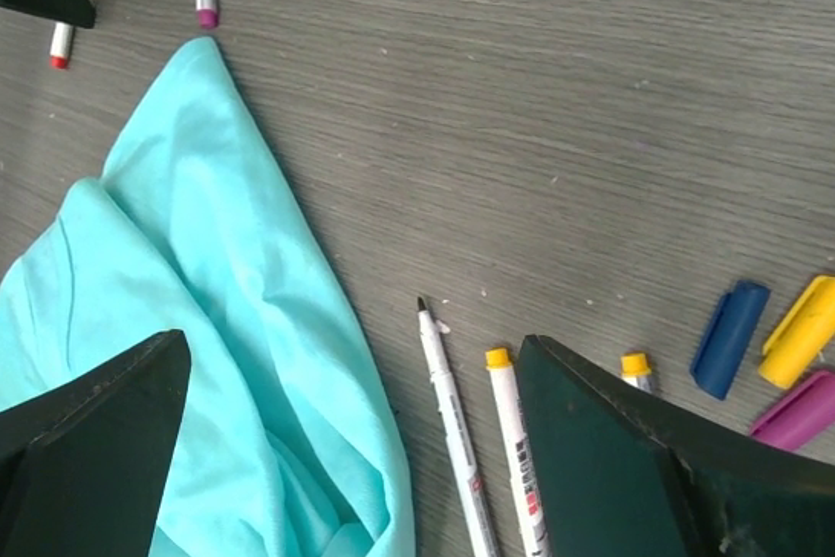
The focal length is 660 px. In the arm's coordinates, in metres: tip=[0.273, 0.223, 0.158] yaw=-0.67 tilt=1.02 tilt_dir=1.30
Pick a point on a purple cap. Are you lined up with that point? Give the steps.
Purple cap: at (826, 395)
Spot straight below the gripper: (543, 323)
Offset right in the image ≈ 0.096 m
Offset up in the image ≈ -0.021 m
Image right, in the arm's axes = (cos(yaw), sin(yaw)) = (cos(-0.67), sin(-0.67)) = (0.784, -0.621)
Image up, in the arm's axes = (-sin(yaw), cos(yaw)) = (0.621, 0.784)
Move = offset right × image right + offset up × image up = 0.096 × (0.784, -0.621) + (-0.021) × (0.621, 0.784) = (0.062, -0.076) m
New position = tip + move = (0.273, 0.223) + (0.062, -0.076) = (0.335, 0.147) m
Distance to move = √(0.062² + (-0.076)²) = 0.098 m
Lined up (within 0.02 m)? 0.098 ≥ 0.02, so no
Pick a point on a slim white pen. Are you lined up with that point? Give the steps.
Slim white pen: at (205, 13)
Spot straight below the gripper: (543, 323)
Offset right in the image ≈ -0.179 m
Offset up in the image ≈ 0.166 m
Image right, in the arm's axes = (cos(yaw), sin(yaw)) = (cos(-0.67), sin(-0.67)) = (0.784, -0.621)
Image up, in the arm's axes = (-sin(yaw), cos(yaw)) = (0.621, 0.784)
Move = offset right × image right + offset up × image up = -0.179 × (0.784, -0.621) + 0.166 × (0.621, 0.784) = (-0.037, 0.241) m
New position = tip + move = (0.273, 0.223) + (-0.037, 0.241) = (0.236, 0.464) m
Distance to move = √((-0.037)² + 0.241²) = 0.244 m
Lined up (within 0.02 m)? 0.244 ≥ 0.02, so no
